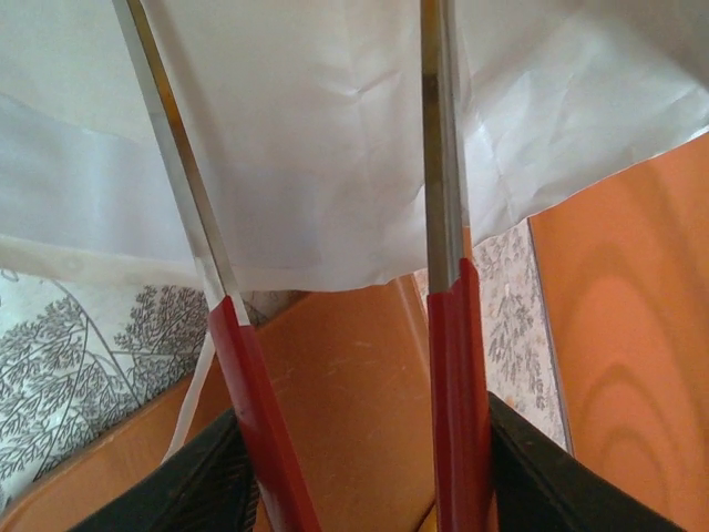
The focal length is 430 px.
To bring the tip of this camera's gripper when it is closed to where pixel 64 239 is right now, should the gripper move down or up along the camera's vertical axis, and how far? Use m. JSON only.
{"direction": "up", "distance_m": 0.044}

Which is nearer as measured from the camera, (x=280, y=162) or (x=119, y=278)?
(x=119, y=278)

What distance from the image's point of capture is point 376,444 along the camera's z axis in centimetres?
30.6

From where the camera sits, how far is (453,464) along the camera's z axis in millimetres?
75

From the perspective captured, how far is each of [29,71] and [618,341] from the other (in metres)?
0.602

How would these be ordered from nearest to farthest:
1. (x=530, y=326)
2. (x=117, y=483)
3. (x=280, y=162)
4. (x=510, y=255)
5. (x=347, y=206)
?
(x=117, y=483), (x=280, y=162), (x=347, y=206), (x=510, y=255), (x=530, y=326)

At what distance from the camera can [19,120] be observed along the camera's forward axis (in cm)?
16.3

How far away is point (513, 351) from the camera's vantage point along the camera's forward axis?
465mm

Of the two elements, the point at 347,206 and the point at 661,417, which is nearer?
the point at 347,206

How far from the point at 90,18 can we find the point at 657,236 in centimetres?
51.0

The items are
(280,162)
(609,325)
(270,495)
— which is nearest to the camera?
(270,495)

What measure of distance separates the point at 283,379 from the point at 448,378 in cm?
18.4

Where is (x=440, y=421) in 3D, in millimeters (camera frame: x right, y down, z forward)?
(15, 28, 79)

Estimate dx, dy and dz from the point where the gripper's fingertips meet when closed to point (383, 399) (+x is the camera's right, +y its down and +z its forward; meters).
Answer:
(0.018, 0.061, 0.215)

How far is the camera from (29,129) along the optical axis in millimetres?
165

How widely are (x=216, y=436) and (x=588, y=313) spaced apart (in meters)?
0.560

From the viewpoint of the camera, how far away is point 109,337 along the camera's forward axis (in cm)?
18.7

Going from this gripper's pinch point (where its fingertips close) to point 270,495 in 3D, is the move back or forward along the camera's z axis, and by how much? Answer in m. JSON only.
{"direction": "back", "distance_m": 0.021}

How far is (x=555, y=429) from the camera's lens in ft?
1.842

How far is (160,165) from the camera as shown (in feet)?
0.650

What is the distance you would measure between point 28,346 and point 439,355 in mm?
168

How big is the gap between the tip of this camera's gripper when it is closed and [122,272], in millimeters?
145

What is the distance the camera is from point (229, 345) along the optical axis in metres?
0.082

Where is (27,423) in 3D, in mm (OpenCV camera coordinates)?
(-129, 60, 167)

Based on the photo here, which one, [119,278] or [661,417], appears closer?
[119,278]

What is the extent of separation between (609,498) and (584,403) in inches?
25.34

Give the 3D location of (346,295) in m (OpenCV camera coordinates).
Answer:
(-0.007, 0.016, 0.281)
